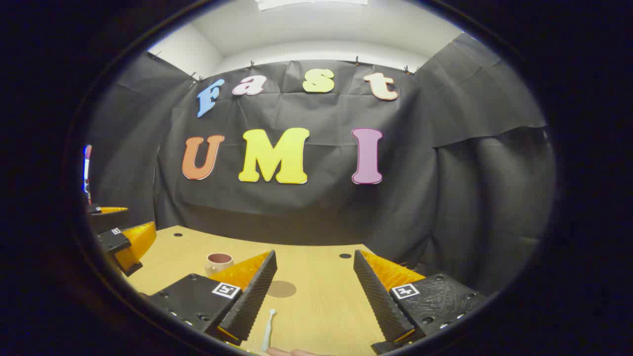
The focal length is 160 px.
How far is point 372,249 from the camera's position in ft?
2.378

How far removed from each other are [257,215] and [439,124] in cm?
113.7

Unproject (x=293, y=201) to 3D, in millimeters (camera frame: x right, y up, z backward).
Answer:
(-120, -109, -751)

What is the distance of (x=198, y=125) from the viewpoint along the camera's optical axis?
2.787 ft

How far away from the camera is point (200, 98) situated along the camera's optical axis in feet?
2.929

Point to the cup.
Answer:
(219, 262)

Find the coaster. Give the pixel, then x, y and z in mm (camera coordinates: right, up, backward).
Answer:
(280, 289), at (-108, -346, -347)

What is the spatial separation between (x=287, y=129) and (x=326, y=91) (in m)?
0.371

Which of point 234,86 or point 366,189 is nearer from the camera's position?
point 366,189

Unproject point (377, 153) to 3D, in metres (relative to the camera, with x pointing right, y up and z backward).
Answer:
(0.274, 0.151, -0.701)

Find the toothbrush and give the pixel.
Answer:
[267,331]

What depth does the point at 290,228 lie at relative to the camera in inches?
29.57

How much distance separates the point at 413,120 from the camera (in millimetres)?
730

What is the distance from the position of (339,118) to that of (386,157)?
34.0 centimetres

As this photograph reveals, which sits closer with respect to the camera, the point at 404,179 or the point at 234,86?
the point at 404,179

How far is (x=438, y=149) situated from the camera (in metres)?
0.677

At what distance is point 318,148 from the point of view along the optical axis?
0.769 metres

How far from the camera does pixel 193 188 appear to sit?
0.780 m

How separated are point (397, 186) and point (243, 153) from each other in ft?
2.763
